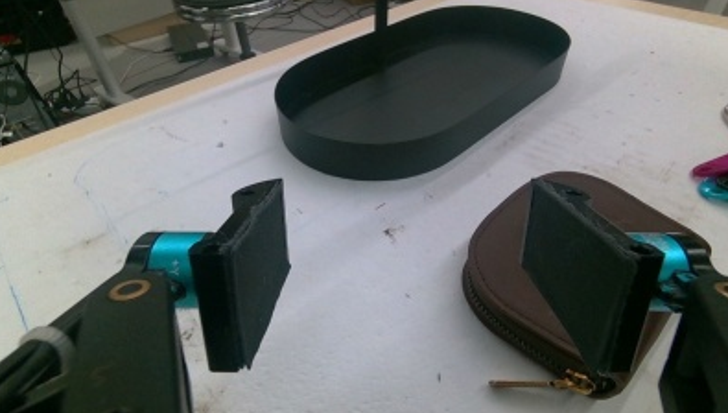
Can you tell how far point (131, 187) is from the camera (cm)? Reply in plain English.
From the lens, point (131, 187) is about 27.7 centimetres away.

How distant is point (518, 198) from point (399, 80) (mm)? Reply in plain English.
The real-world distance between point (399, 80) and point (518, 198) is approximately 201 millimetres.

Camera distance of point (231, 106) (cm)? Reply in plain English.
The estimated depth of point (231, 106) from the camera is 35.3 centimetres.

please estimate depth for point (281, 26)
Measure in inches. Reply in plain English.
From where the picture was taken, point (281, 26) is about 87.8 inches away.

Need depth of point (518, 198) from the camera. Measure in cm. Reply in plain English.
The depth of point (518, 198) is 21.2 centimetres.

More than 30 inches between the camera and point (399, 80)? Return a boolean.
false

